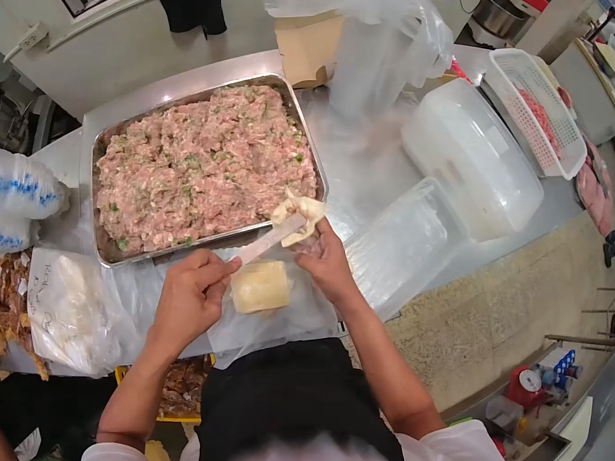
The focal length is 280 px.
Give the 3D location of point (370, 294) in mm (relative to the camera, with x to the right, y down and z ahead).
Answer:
(129, 129, 547)

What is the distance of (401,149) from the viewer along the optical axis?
2.090 ft

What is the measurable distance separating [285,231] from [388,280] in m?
0.294

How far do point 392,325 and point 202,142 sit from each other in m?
1.411

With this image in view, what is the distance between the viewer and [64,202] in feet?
1.630

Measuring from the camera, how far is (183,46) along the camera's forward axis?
108.4cm

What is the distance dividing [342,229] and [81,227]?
59.9cm

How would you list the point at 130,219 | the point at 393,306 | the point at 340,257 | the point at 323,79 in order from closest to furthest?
the point at 340,257 → the point at 130,219 → the point at 393,306 → the point at 323,79

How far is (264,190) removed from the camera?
0.498 meters

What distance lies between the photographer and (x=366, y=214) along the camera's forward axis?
1.963 ft

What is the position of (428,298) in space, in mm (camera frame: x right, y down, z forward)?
(713, 389, 1498)

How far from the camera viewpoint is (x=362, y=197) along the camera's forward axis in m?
0.610

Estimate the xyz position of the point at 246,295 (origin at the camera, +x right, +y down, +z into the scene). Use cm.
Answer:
(-10.6, 11.3, 47.0)

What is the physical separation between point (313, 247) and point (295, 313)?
17.3 cm

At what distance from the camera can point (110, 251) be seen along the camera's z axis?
0.491m

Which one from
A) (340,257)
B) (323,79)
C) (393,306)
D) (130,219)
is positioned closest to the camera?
(340,257)

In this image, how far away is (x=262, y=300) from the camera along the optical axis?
47.0cm

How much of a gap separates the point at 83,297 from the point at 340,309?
18.70 inches

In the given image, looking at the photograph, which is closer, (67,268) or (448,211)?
(67,268)

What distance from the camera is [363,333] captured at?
0.369 metres

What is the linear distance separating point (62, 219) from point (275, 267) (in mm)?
608

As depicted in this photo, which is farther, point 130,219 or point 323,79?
point 323,79
